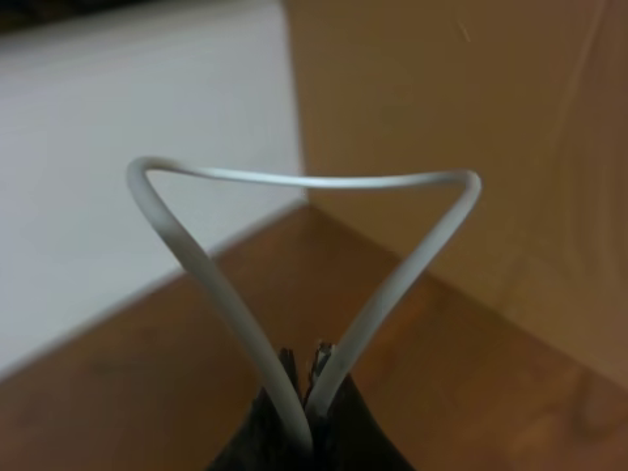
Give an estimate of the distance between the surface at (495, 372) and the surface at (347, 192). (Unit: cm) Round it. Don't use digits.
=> Thirty-six centimetres.
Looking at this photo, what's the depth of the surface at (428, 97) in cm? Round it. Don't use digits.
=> Fifty-two centimetres.
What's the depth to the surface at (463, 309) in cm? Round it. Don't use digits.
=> Sixty-three centimetres.
